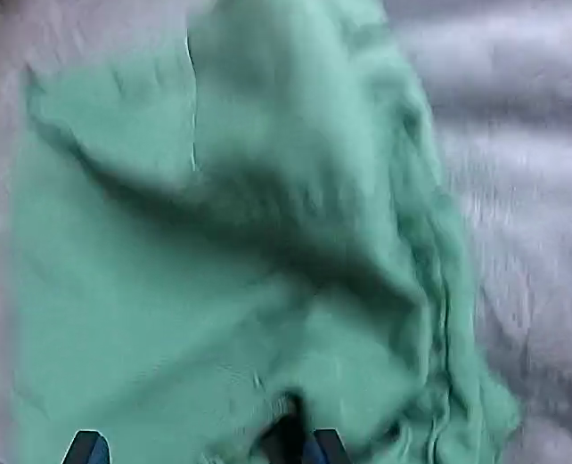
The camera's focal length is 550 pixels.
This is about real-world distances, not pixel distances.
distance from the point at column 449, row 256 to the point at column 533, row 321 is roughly 0.03 metres
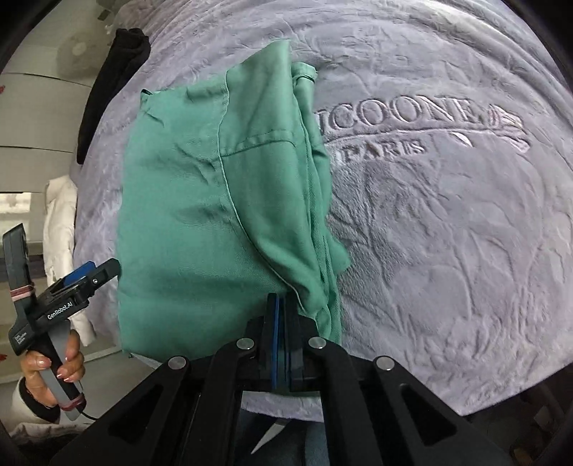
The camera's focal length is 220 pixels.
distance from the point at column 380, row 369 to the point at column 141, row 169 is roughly 0.27 metres
